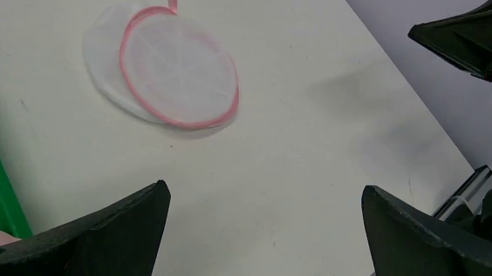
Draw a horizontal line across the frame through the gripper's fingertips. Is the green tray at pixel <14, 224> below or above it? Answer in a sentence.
In the frame, the green tray at pixel <14, 224> is below the gripper's fingertips.

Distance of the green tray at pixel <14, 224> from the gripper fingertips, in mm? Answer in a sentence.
The Euclidean distance from the gripper fingertips to the green tray at pixel <14, 224> is 233mm.

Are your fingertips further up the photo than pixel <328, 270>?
Yes.

